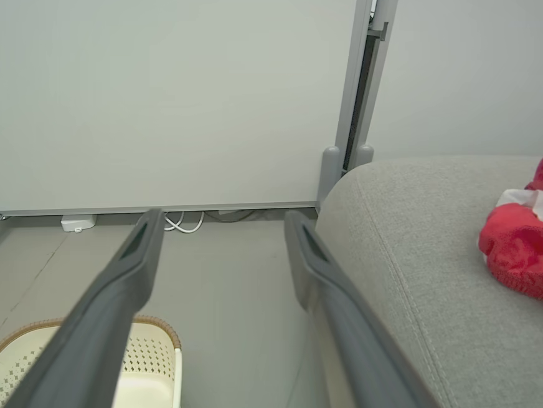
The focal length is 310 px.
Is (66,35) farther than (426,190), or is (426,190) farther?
(66,35)

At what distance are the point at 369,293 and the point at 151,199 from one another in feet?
2.091

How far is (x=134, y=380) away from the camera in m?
0.499

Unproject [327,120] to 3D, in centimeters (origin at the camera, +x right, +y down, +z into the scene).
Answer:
(12.3, -18.9, 71.0)

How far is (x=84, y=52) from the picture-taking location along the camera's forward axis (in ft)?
1.849

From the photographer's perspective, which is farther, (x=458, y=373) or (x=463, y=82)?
(x=463, y=82)

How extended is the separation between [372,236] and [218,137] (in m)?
0.457

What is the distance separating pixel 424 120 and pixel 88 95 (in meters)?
0.753

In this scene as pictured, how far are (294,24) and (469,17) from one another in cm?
32.9

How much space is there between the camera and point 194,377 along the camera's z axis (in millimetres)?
532

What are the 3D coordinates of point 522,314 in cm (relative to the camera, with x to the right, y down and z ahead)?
(19.2, 8.5, 25.4)

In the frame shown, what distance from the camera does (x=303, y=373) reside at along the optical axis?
21.88 inches

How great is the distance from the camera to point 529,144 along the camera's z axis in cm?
78.6

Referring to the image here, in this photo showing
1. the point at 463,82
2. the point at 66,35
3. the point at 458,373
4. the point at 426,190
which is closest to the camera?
the point at 458,373

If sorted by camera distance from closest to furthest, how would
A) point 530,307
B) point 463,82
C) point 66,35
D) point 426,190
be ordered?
point 530,307 < point 426,190 < point 66,35 < point 463,82

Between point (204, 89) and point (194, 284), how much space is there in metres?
0.440

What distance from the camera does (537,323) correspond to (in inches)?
9.68

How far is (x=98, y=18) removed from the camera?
534 mm

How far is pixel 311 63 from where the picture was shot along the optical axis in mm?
632

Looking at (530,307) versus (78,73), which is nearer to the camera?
(530,307)

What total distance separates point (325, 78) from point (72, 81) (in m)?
0.539

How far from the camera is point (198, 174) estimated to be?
0.758m

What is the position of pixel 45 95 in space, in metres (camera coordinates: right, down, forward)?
(-0.499, -0.242, 0.600)
